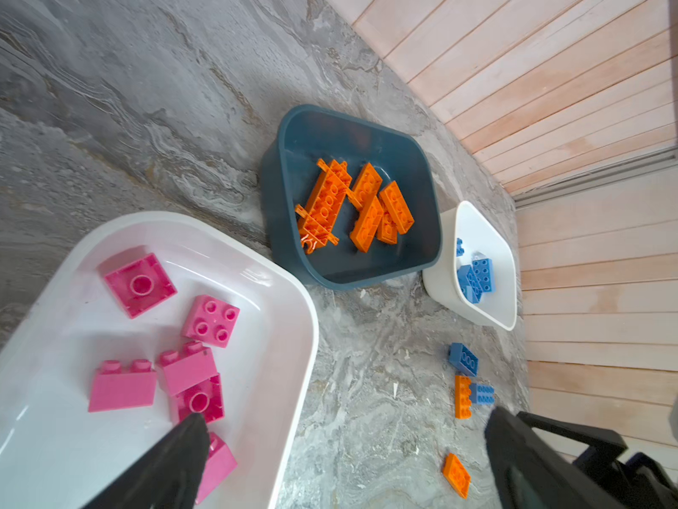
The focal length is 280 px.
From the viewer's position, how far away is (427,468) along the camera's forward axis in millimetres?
400

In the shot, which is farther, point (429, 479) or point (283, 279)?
point (429, 479)

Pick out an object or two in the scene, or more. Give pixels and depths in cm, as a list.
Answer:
- stray blue brick [463, 359]: 46.8 cm

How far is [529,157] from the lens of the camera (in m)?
0.727

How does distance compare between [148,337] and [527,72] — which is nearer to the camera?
[148,337]

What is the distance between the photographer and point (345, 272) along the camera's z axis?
34.5 centimetres

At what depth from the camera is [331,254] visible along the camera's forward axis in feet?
1.110

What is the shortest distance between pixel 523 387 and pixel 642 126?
0.610 meters

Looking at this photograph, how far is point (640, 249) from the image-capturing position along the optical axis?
0.664 meters

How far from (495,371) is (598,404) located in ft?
1.023

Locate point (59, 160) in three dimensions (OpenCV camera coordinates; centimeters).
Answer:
(-19.1, -6.0, 20.1)

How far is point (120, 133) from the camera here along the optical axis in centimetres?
22.7

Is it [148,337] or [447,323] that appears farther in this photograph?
[447,323]

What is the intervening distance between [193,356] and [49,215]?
0.418 feet

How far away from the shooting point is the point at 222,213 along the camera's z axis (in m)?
0.267

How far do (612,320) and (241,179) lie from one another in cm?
88.5

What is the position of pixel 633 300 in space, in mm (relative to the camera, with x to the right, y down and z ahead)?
(699, 103, 654)

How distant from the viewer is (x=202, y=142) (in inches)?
10.45
